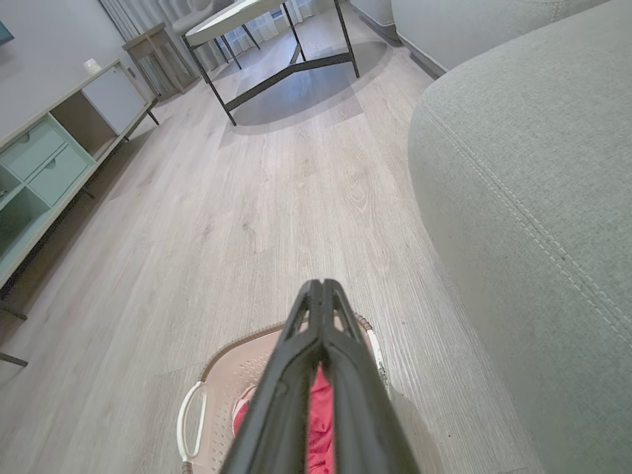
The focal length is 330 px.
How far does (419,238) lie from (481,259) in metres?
0.391

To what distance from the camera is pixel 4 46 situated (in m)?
2.093

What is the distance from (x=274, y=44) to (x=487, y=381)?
3.261 meters

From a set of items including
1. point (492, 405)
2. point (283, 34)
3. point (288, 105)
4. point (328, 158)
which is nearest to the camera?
point (492, 405)

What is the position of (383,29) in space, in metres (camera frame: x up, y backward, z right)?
(1.067, -1.654, 0.346)

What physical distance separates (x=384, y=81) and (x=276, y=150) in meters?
0.555

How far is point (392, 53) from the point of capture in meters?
1.590

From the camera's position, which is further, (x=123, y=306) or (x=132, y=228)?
(x=132, y=228)

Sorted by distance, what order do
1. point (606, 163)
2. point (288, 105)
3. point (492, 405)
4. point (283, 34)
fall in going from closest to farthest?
point (606, 163) < point (492, 405) < point (288, 105) < point (283, 34)

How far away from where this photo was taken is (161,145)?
85.49 inches

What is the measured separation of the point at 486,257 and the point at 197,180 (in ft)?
4.576

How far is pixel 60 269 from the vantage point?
147.4 cm

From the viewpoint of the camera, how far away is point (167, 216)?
1362 mm

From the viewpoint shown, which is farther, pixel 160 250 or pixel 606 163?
pixel 160 250

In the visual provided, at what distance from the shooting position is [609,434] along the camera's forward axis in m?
0.209

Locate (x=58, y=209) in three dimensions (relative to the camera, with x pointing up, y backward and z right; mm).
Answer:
(133, -1533, -1217)

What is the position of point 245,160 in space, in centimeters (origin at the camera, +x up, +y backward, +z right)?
(33.1, -141.9, -30.5)

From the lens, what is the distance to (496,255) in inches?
11.91

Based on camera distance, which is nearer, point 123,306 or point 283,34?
point 123,306

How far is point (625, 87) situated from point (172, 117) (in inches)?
112.14

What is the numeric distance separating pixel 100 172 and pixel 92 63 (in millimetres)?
751

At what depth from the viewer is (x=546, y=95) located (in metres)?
0.318

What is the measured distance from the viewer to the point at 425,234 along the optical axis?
2.368ft
